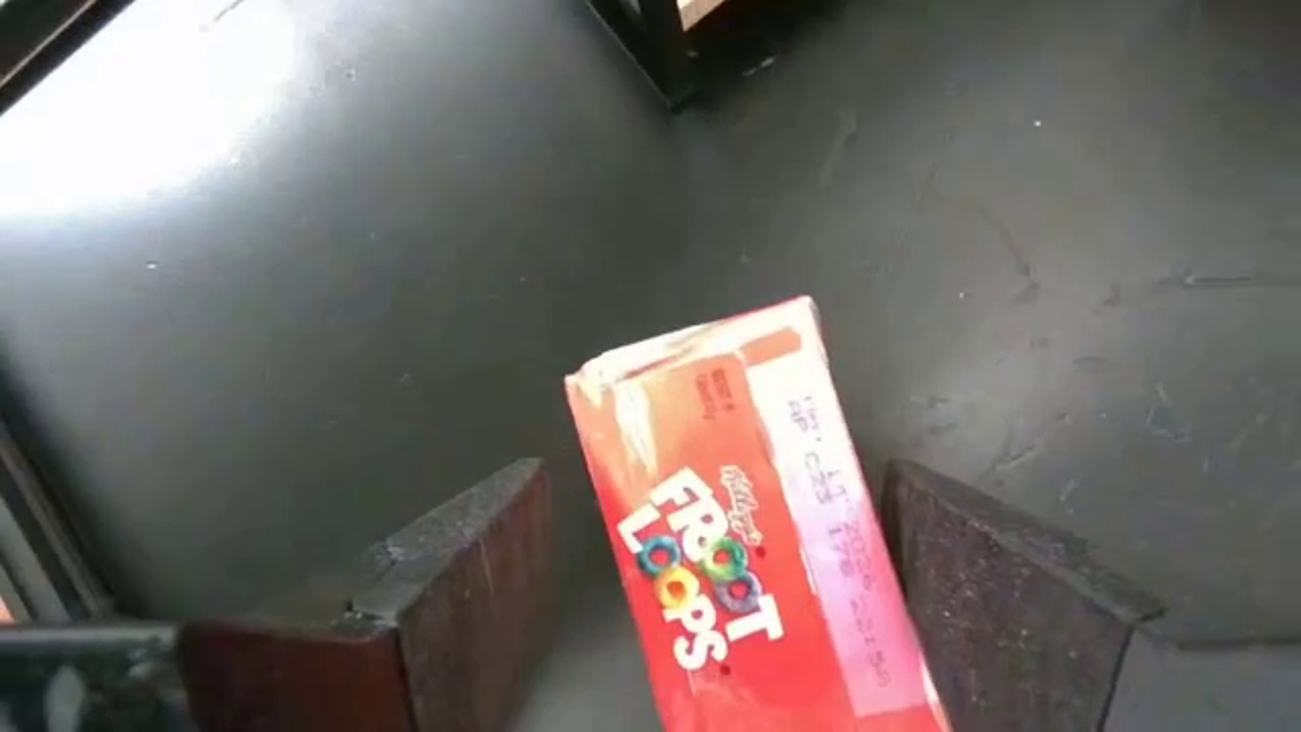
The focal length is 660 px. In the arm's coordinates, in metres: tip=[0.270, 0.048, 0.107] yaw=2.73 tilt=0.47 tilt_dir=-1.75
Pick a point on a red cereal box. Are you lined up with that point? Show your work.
Red cereal box: at (761, 586)
Spot straight below the gripper: (717, 486)
Gap right in the image ≈ 0.007 m
Gap up in the image ≈ -0.016 m
Image right, in the arm's axes = (cos(yaw), sin(yaw)) = (cos(2.73), sin(2.73)) = (-0.916, 0.400)
Image up, in the arm's axes = (-sin(yaw), cos(yaw)) = (-0.400, -0.916)
Move = gap right × image right + gap up × image up = 0.007 × (-0.916, 0.400) + (-0.016) × (-0.400, -0.916) = (0.000, 0.017) m
Target = tip + move = (0.270, 0.048) + (0.000, 0.017) = (0.270, 0.065) m
Length of the move = √(0.000² + 0.017²) = 0.017 m
Lined up (within 0.02 m)? 0.017 < 0.02, so yes
